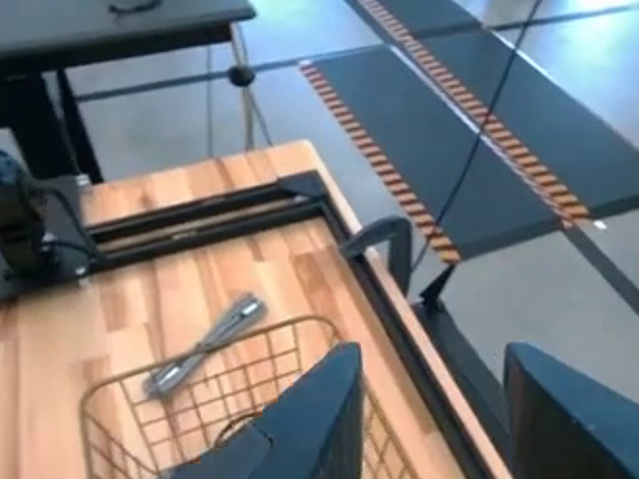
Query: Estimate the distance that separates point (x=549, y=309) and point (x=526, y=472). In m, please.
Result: 1.92
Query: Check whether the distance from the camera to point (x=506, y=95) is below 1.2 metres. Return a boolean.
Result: false
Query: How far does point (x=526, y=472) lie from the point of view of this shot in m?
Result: 0.09
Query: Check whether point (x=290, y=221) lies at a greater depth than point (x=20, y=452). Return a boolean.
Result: true
